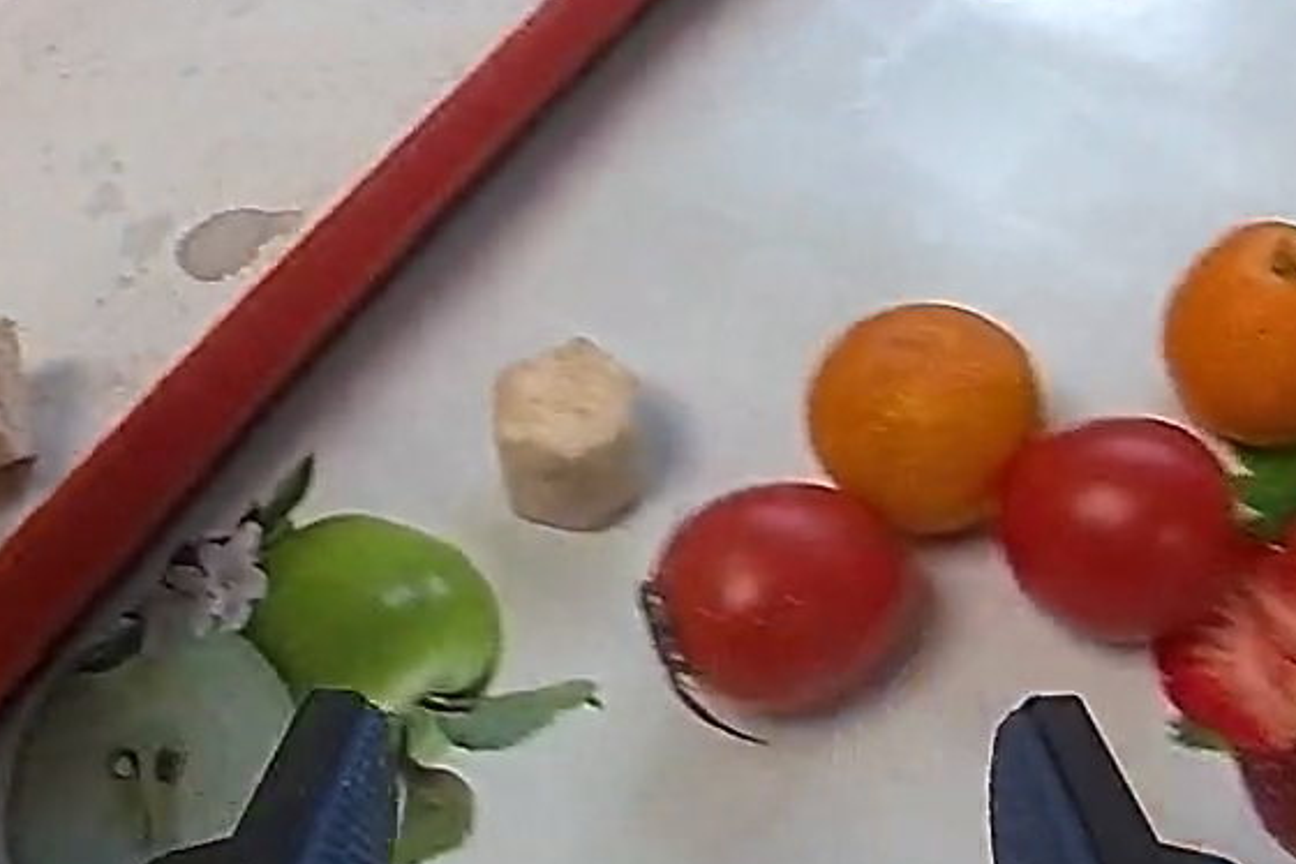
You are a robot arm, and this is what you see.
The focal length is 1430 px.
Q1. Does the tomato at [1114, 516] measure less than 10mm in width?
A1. No.

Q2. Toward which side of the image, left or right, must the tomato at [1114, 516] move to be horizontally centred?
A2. Left.

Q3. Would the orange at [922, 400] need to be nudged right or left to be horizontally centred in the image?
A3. Left.

